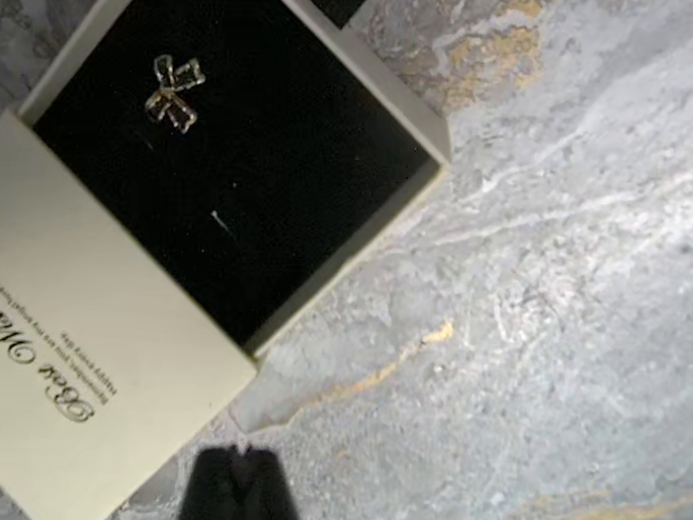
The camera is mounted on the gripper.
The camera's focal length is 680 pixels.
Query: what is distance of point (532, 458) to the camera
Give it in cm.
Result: Maybe 19.5 cm.
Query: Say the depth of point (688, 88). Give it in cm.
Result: I'd say 15.3 cm.
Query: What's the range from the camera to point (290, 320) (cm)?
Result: 15.3 cm.
